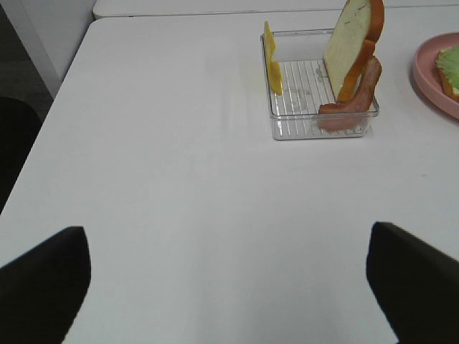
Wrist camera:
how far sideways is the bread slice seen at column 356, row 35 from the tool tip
right: 0.173m
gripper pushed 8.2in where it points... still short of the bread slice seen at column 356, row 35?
yes
